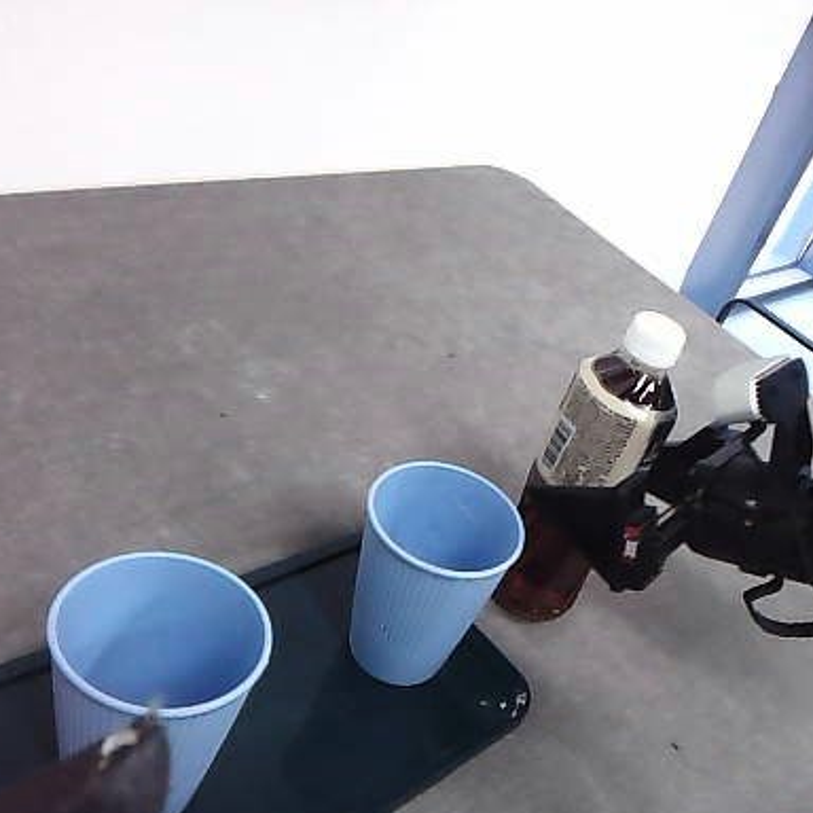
Which has fewer pixel columns between it and the image's left edge: the bottle @ <619, 409> or the blue cup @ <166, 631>?
Answer:
The blue cup.
Sweeping across the image from its left edge, which of the blue cup or the bottle @ <619, 409> would the gripper draw level with first?
Answer:
The blue cup.
If a scanner read this picture from top to bottom, which of the blue cup or the bottle @ <619, 409> would get scanned last?
Answer:
The blue cup.
